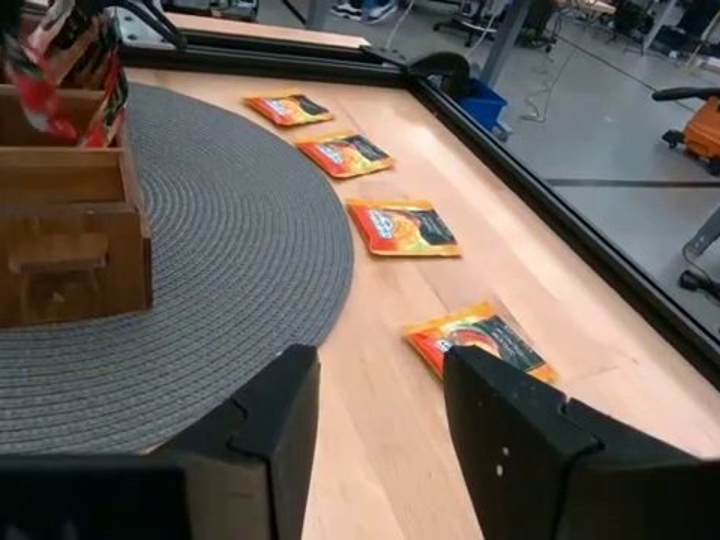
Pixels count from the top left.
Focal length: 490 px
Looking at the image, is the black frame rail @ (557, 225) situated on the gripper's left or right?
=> Right.
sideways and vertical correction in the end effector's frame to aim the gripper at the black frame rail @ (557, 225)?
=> Right by 183 millimetres; down by 55 millimetres.
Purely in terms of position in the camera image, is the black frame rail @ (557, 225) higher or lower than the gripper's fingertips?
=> Higher.
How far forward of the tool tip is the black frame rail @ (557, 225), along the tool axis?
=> 311 millimetres.
